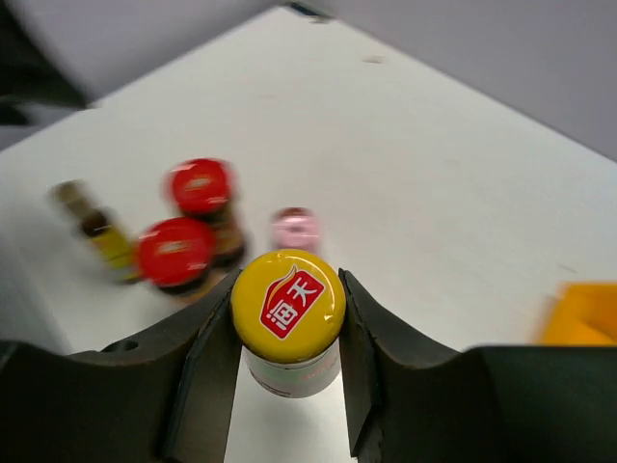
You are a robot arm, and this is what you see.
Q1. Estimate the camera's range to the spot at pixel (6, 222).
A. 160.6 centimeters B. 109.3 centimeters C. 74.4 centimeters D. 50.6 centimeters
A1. D. 50.6 centimeters

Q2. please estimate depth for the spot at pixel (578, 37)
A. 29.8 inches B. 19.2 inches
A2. B. 19.2 inches

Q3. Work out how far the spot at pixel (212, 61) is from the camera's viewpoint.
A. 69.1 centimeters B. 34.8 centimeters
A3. A. 69.1 centimeters

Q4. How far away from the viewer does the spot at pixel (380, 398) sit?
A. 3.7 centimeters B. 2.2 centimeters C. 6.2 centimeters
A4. C. 6.2 centimeters

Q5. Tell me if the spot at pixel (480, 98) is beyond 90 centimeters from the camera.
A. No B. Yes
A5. A. No

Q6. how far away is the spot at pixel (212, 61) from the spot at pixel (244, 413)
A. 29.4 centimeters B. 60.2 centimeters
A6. B. 60.2 centimeters

